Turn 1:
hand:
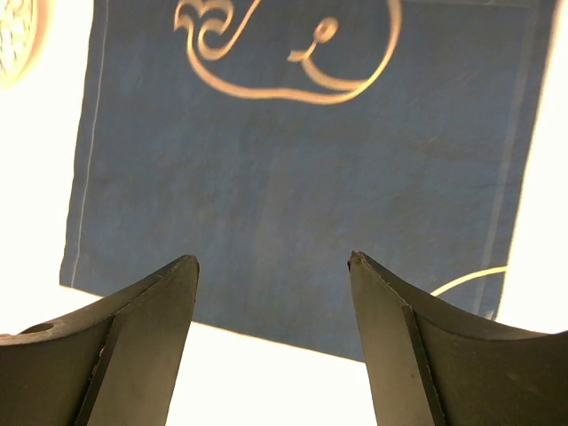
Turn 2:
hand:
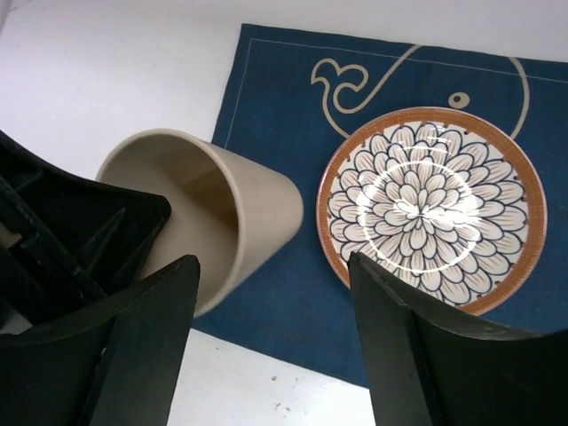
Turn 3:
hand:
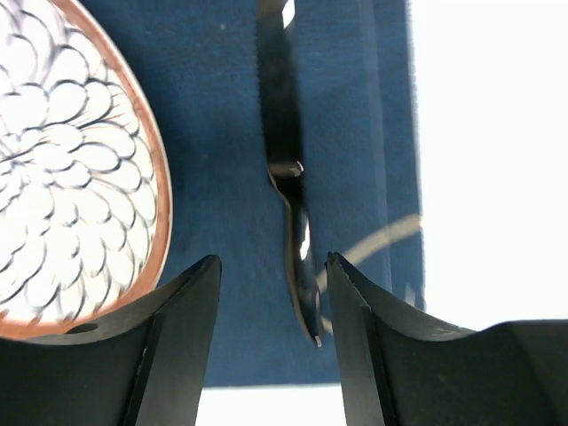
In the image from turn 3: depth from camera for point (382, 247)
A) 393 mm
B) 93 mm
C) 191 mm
C
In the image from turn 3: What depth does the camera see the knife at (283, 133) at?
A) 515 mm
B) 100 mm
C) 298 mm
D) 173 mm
D
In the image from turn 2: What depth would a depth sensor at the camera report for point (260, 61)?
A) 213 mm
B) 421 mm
B
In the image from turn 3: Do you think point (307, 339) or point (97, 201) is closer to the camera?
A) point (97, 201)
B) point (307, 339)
A
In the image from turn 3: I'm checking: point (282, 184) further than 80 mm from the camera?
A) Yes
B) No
A
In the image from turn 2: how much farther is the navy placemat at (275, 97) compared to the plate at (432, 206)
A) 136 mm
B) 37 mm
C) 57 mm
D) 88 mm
C
